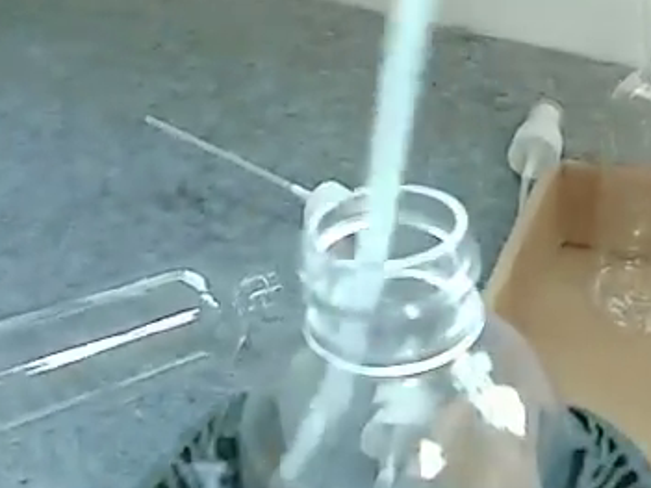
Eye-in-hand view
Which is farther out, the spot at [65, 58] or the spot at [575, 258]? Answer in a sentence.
The more distant is the spot at [65, 58].
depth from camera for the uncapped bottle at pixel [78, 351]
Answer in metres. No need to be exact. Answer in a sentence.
I'd say 0.32m.
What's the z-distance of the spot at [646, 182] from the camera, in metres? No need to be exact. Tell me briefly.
Roughly 0.27m from the viewpoint.
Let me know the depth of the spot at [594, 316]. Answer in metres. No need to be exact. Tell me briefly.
Depth: 0.30m.
